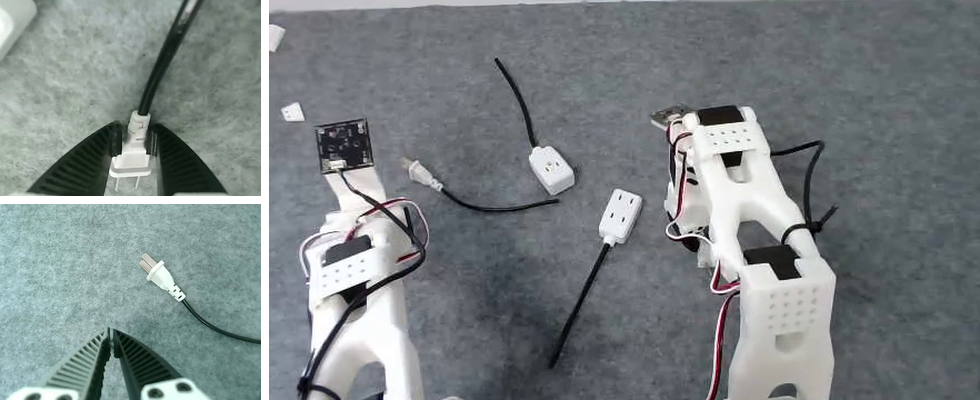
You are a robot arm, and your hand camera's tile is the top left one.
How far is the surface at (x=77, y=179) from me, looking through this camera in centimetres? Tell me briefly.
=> 9cm.
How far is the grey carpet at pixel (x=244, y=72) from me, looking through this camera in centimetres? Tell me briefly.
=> 10cm.
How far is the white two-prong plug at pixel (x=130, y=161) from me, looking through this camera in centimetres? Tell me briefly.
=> 13cm.
